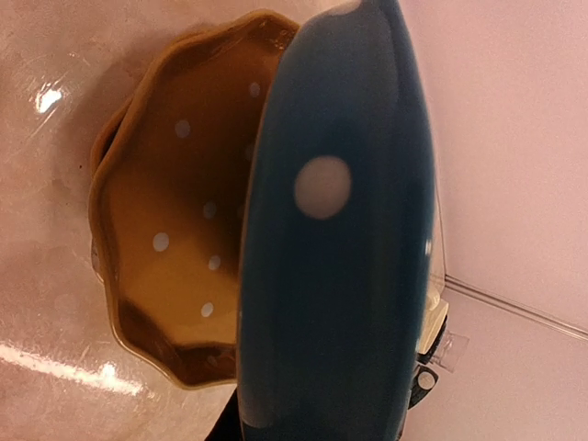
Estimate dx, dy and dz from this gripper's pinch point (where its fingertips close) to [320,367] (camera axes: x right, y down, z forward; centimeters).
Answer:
(0.3, -2.6, -4.2)

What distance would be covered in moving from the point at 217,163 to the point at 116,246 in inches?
2.19

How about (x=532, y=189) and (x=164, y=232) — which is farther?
(x=532, y=189)

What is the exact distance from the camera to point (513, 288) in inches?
29.21

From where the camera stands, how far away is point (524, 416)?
2.128ft

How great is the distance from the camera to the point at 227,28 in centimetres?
10.3

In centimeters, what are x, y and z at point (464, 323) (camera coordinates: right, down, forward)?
(52.8, 31.9, 88.4)

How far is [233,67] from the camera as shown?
0.125 m

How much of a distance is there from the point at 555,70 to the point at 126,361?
451 millimetres

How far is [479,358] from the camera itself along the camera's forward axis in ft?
2.645

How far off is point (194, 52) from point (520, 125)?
0.405 metres

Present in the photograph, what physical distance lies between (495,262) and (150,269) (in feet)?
2.600

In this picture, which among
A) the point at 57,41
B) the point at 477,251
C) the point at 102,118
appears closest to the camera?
the point at 57,41

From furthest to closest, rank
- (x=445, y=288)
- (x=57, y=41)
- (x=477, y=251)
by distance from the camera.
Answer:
1. (x=445, y=288)
2. (x=477, y=251)
3. (x=57, y=41)

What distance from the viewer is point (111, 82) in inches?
4.57

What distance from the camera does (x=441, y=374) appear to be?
2.739 feet

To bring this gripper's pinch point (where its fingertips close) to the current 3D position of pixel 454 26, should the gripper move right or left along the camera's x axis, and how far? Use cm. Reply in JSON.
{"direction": "right", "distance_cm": 17.1}

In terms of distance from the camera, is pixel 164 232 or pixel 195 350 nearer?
pixel 164 232

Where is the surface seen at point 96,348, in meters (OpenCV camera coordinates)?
(-0.107, 0.069, 0.143)

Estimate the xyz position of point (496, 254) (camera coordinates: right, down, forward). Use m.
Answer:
(0.466, 0.076, 0.650)

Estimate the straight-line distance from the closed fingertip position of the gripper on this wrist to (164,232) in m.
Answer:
0.076

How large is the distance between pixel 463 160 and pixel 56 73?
1.705 ft

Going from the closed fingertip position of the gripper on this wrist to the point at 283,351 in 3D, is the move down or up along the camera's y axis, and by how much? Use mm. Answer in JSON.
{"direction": "up", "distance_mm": 28}

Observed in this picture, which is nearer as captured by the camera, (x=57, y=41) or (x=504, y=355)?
(x=57, y=41)

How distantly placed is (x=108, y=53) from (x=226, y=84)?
0.181 ft

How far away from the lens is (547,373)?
0.678m

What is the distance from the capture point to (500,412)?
0.692 m
